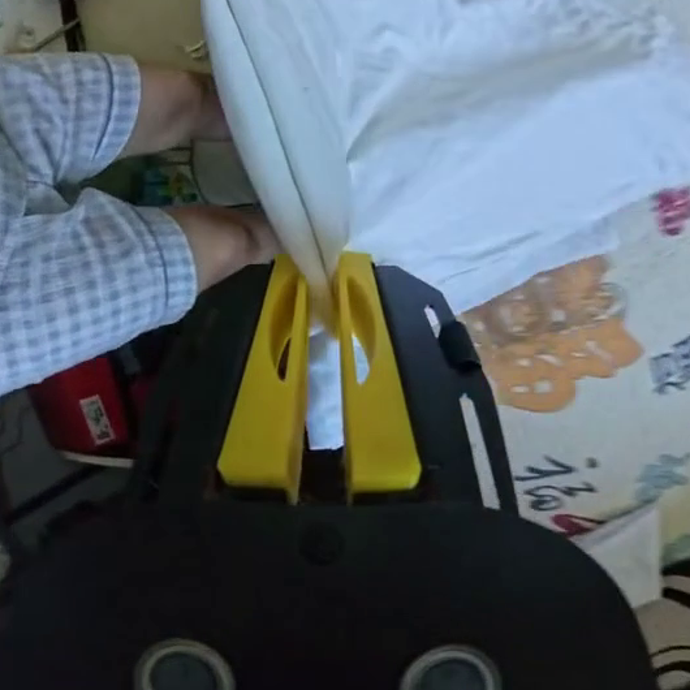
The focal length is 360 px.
**By how much does the camera's distance to pixel [553, 521] exceed its distance to pixel [134, 229]? I need it in cm. Digits only.**
7.1

**does pixel [525, 474] exceed 20 cm in distance from the camera**
yes

**Nearer to camera: pixel [69, 335], or pixel [542, 439]?**
pixel [69, 335]

**What's the distance to pixel [85, 290] from the camera position? I need it in cm. Digits only.**
21.8

**What distance is pixel [574, 399] from the camera at? I need it in cm. Digits only.**
27.0

